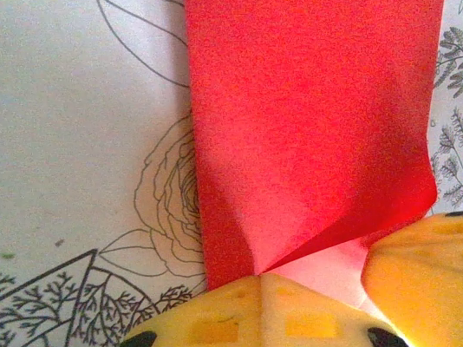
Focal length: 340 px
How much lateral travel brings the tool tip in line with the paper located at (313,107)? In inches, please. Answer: 0.5in to the right
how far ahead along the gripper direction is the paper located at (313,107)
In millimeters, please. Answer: 18mm
